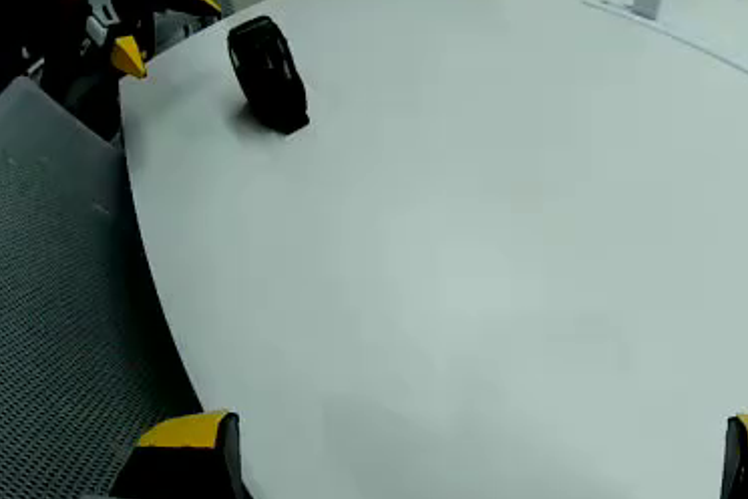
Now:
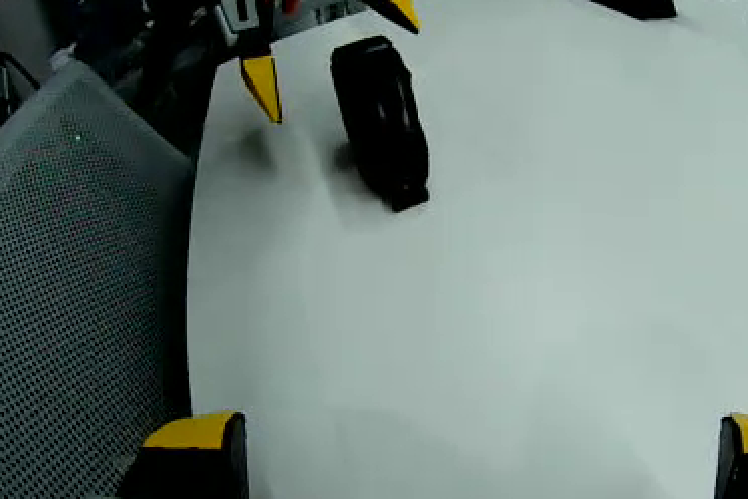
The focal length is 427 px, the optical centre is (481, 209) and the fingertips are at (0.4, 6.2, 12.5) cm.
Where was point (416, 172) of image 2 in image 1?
[296, 104]
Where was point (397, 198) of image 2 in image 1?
[284, 123]
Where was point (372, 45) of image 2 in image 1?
[256, 22]
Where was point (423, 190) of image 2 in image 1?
[304, 115]
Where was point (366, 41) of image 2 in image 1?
[251, 20]
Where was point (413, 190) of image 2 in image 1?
[295, 115]
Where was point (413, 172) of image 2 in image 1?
[296, 104]
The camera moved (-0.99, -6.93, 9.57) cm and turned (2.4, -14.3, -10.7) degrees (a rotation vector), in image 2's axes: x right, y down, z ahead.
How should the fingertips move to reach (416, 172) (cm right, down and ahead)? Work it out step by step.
Same point in image 1: (296, 104)
Lens distortion: too large to triangulate
Estimated depth ≈ 25.7 cm
Right of the camera = (x − centre x) × depth / focal length = (416 − 481) × 25.7 / 427 = -3.9 cm
Down from the camera = (y − centre y) × depth / focal length = (172 − 209) × 25.7 / 427 = -2.2 cm
From the fingertips = (right, down, depth) − fingertips = (-3.9, -2.2, 25.7) − (0.4, 6.2, 12.5) = (-4.3, -8.4, 13.2) cm
Would closing now pinch that exact spot? no
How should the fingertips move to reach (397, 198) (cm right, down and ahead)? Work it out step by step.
Same point in image 1: (284, 123)
Lens distortion: too large to triangulate
Estimated depth ≈ 25.7 cm
Right of the camera = (x − centre x) × depth / focal length = (397 − 481) × 25.7 / 427 = -5.1 cm
Down from the camera = (y − centre y) × depth / focal length = (198 − 209) × 25.7 / 427 = -0.7 cm
From the fingertips = (right, down, depth) − fingertips = (-5.1, -0.7, 25.7) − (0.4, 6.2, 12.5) = (-5.5, -6.9, 13.2) cm
Would closing now pinch that exact spot? no
